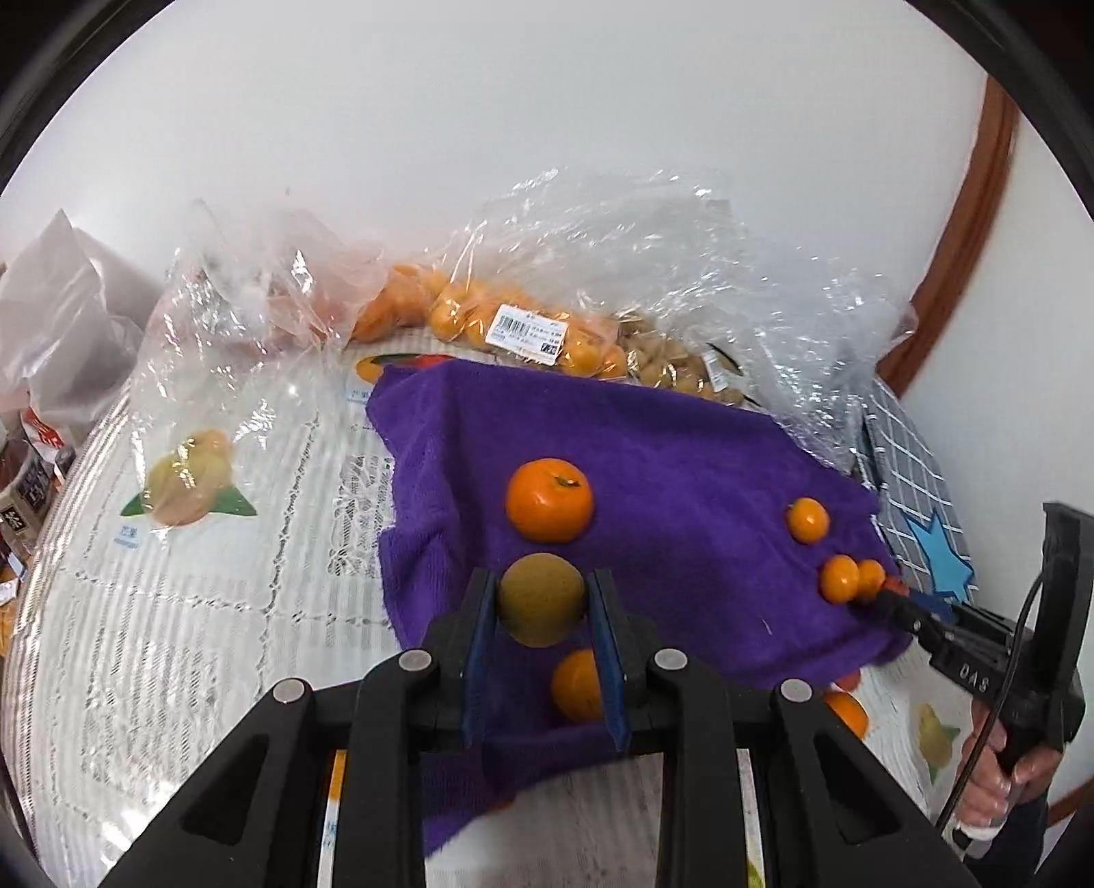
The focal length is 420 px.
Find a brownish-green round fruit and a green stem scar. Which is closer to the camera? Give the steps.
Brownish-green round fruit: at (541, 600), depth ~ 11.0 cm
Green stem scar: at (565, 483), depth ~ 19.4 cm
Comparison: 11.0 < 19.4
Answer: brownish-green round fruit
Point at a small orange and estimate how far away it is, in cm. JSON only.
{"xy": [576, 685], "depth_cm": 13.8}
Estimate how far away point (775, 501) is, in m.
0.289
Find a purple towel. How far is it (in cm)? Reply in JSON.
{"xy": [684, 479], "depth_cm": 27.9}
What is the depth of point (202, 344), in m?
0.179
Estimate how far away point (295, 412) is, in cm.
22.6
